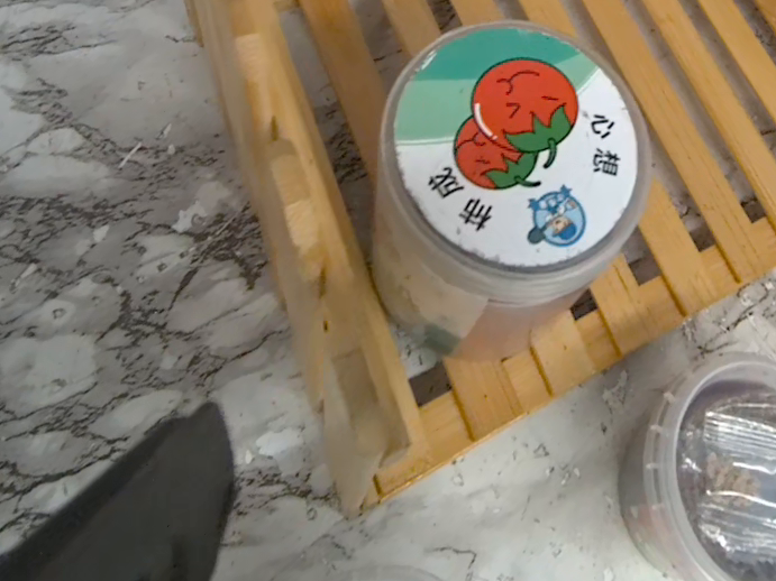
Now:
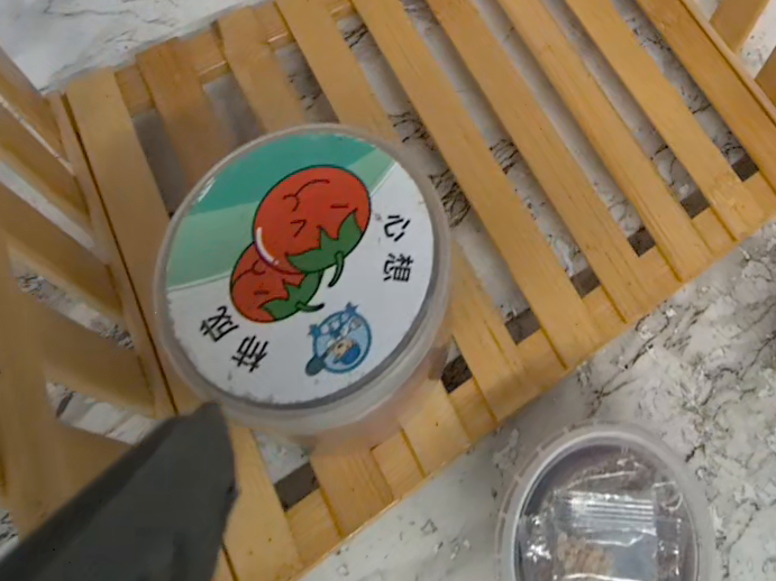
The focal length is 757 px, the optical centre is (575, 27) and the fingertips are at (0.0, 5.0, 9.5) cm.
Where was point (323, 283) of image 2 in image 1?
[538, 164]
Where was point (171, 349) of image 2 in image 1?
[400, 198]
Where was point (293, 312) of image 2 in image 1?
[513, 184]
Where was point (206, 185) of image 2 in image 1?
[426, 57]
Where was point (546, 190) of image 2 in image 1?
[666, 147]
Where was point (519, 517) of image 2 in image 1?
[675, 431]
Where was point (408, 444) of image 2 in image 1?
[536, 362]
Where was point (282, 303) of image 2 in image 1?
[502, 174]
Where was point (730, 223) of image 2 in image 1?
out of view
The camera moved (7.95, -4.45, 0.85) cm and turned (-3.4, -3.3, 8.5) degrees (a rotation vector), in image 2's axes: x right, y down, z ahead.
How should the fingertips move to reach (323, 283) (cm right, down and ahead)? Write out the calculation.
Same point in image 1: (538, 164)
Lens distortion: small
Corrected for the turn = (538, 164) rotated by (3.4, 3.3, -8.5) degrees = (599, 119)
Parallax in x = 599 − 323 = 276 px
Pixels from centre = 599 − 575 = 24 px
Depth = (focal length × move right − pixels from centre × move ahead) / parallax = (757 × 7.95 − 24 × 0.85) / 276 = (6018.15 − 20.4) / 276 = 5997.75 / 276 = 21.7 cm
Right of the camera ≈ -7.3 cm
Down from the camera ≈ 6.9 cm
Offset = (right, down, depth) − fingertips = (-7.3, 6.9, 21.7) − (0.0, 5.0, 9.5) = (-7.3, 1.9, 12.2) cm
Is that point where the fingertips would close? no
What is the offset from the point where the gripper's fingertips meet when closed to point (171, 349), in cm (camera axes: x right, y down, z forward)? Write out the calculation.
Same point in image 1: (400, 198)
Lens distortion: small
Corrected for the turn = (400, 198) rotated by (3.4, 3.3, -8.5) degrees = (470, 170)
Parallax in x = 470 − 171 = 299 px
Pixels from centre = 470 − 575 = -105 px
Depth = (focal length × move right − pixels from centre × move ahead) / parallax = (757 × 7.95 − (-105) × 0.85) / 299 = (6018.15 − (-89.25)) / 299 = 6107.4 / 299 = 20.4 cm
Right of the camera ≈ -11.0 cm
Down from the camera ≈ 8.1 cm
Offset = (right, down, depth) − fingertips = (-11.0, 8.1, 20.4) − (0.0, 5.0, 9.5) = (-11.0, 3.1, 10.9) cm
Is that point where the fingertips would close? no
